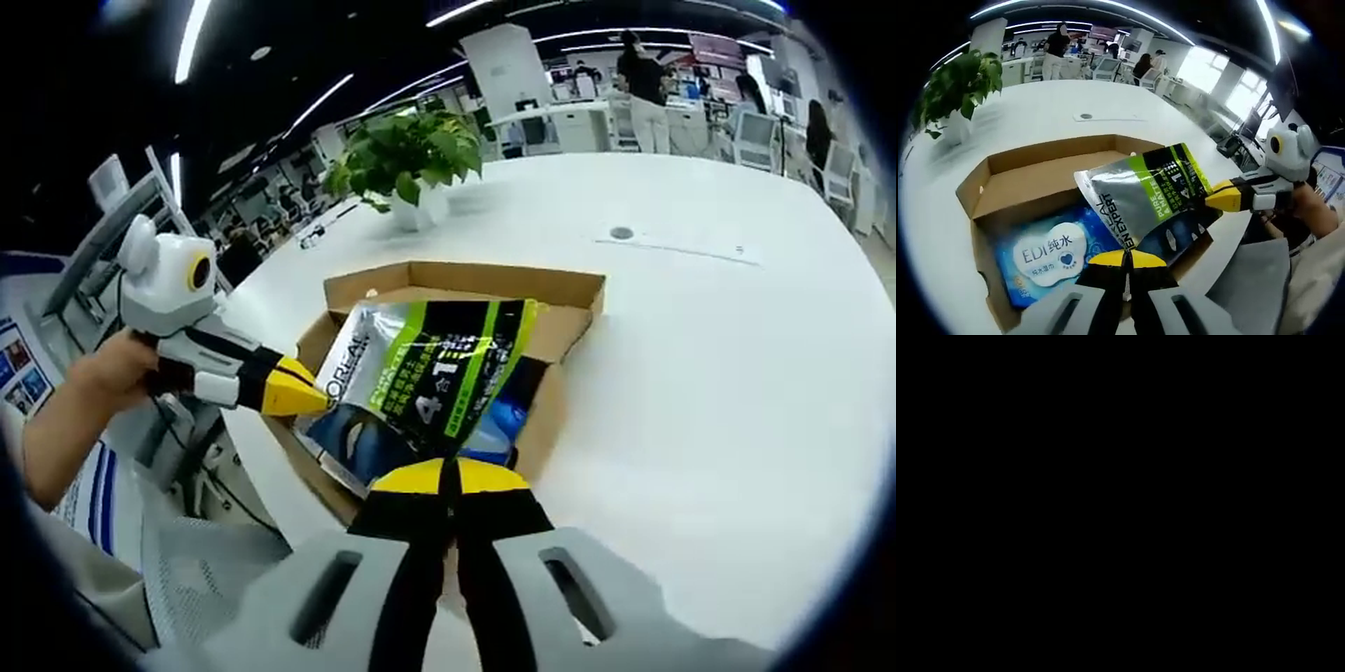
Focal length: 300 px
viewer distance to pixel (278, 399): 17 cm
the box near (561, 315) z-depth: 28 cm
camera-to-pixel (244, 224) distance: 479 cm
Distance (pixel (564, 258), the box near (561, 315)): 17 cm
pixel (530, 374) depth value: 20 cm
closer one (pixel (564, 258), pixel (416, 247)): pixel (564, 258)
